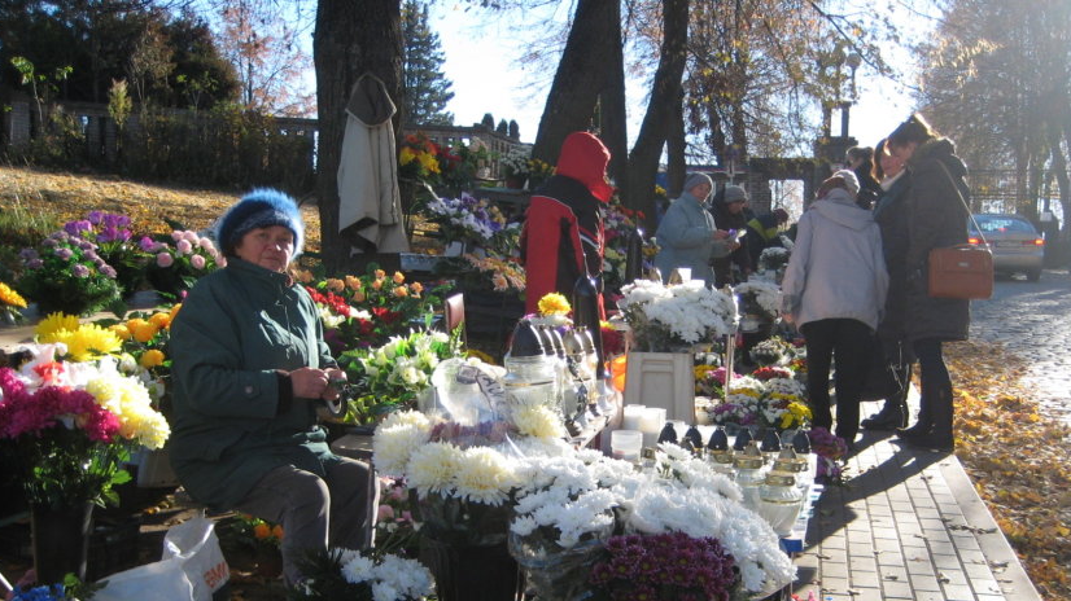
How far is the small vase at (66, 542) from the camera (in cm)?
382.2
